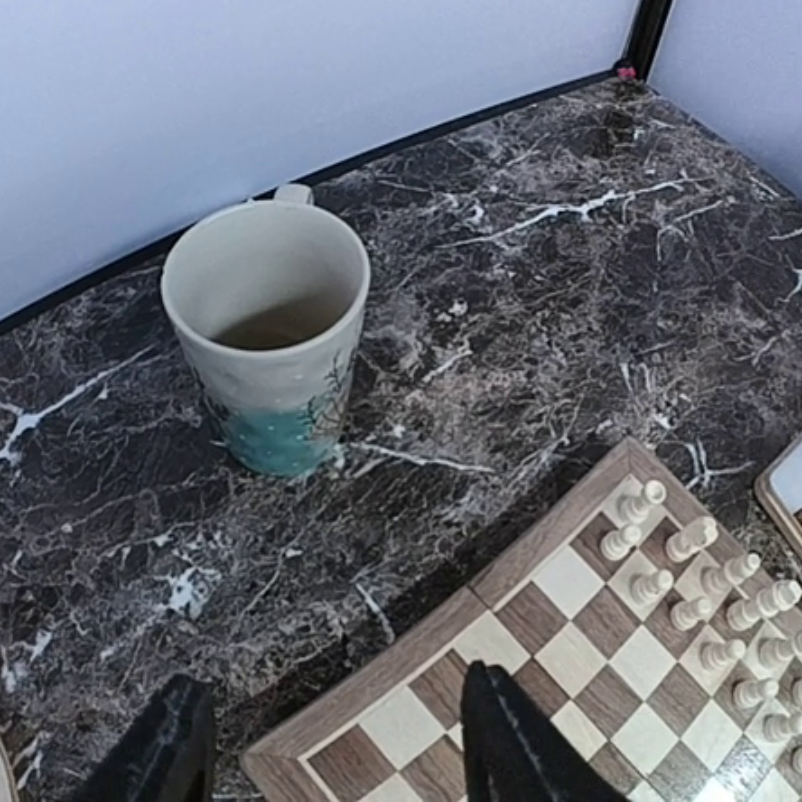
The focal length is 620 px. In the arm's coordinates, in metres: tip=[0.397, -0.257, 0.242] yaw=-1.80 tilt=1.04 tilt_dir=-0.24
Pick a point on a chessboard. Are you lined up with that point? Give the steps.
Chessboard: pixel (622, 680)
Where the gripper would land if lowered vertically: (328, 738)
Offset right in the image ≈ 0.149 m
Offset up in the image ≈ 0.016 m
Image right, in the arm's axes = (cos(yaw), sin(yaw)) = (cos(-1.80), sin(-1.80)) = (-0.227, -0.974)
Image up, in the arm's axes = (-sin(yaw), cos(yaw)) = (0.974, -0.227)
Move = offset right · image right + offset up · image up = 0.149 · (-0.227, -0.974) + 0.016 · (0.974, -0.227) = (-0.018, -0.149) m
Target = tip + move = (0.397, -0.257) + (-0.018, -0.149) = (0.379, -0.406) m
Length of the move = √((-0.018)² + (-0.149)²) = 0.150 m
Lined up (within 0.02 m)? 0.150 ≥ 0.02, so no
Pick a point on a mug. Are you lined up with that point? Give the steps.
Mug: pixel (264, 282)
Where the gripper would land if lowered vertically: (328, 738)
Offset right in the image ≈ -0.033 m
Offset up in the image ≈ 0.216 m
Image right, in the arm's axes = (cos(yaw), sin(yaw)) = (cos(-1.80), sin(-1.80)) = (-0.227, -0.974)
Image up, in the arm's axes = (-sin(yaw), cos(yaw)) = (0.974, -0.227)
Move = offset right · image right + offset up · image up = -0.033 · (-0.227, -0.974) + 0.216 · (0.974, -0.227) = (0.218, -0.017) m
Target = tip + move = (0.397, -0.257) + (0.218, -0.017) = (0.615, -0.274) m
Length of the move = √(0.218² + (-0.017)²) = 0.219 m
Lined up (within 0.02 m)? 0.219 ≥ 0.02, so no
